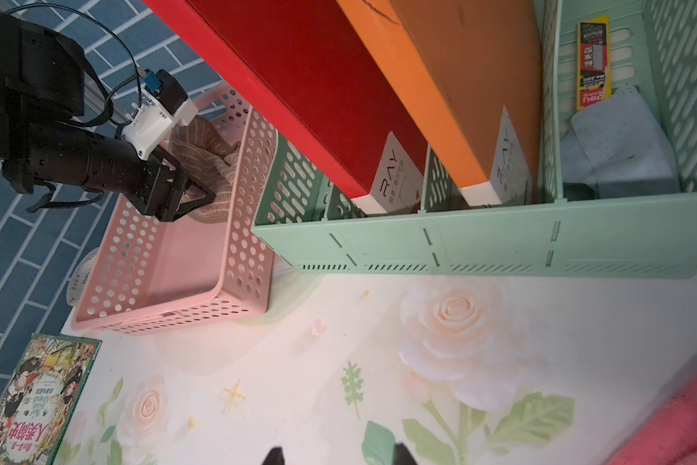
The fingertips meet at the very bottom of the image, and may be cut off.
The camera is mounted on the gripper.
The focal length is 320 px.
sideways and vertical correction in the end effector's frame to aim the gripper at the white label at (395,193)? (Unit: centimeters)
Right: 5.4 cm; up: 2.8 cm
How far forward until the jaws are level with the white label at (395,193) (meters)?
0.200 m
